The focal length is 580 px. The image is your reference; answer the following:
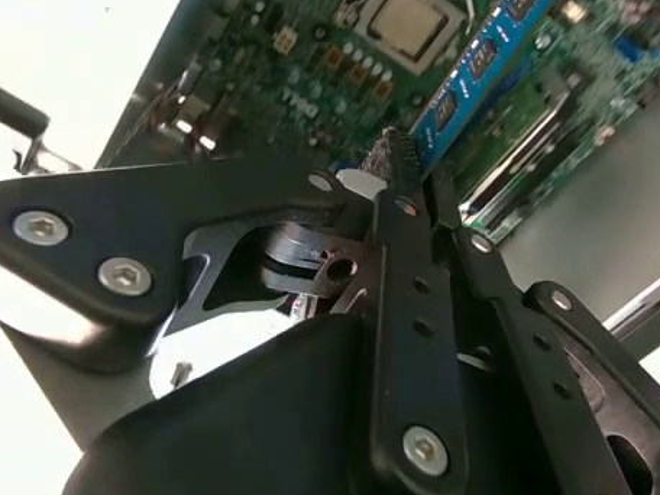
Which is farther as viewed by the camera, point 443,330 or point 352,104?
point 352,104

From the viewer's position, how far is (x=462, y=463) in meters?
0.07

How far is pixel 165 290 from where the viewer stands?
78 mm

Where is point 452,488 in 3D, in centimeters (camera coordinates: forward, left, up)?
(6.5, -1.4, -2.7)

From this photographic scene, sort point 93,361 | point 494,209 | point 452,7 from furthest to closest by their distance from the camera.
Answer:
point 494,209
point 452,7
point 93,361

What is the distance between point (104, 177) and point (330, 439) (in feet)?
0.17

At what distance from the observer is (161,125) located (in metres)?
0.35

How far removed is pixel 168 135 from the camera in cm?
34.7

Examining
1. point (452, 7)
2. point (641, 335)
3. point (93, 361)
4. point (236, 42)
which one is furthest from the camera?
point (236, 42)

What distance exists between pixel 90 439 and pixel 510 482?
53mm

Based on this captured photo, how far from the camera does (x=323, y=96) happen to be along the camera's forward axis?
37.0 centimetres

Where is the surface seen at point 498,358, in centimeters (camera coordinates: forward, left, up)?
(9.5, -2.8, -1.8)

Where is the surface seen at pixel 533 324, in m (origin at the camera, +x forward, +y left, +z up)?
(0.100, -0.036, -0.014)

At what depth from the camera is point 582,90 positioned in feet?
1.15

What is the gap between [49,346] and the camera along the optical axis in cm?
7.6

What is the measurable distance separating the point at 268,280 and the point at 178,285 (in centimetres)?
3.5

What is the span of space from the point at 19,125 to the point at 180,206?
181 millimetres

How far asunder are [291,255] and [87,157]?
169 millimetres

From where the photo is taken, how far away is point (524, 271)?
15.36 inches

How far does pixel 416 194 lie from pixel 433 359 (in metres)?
0.06

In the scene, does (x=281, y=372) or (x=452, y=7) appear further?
(x=452, y=7)

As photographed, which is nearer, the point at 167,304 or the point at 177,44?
the point at 167,304

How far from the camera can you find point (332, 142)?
38.8cm
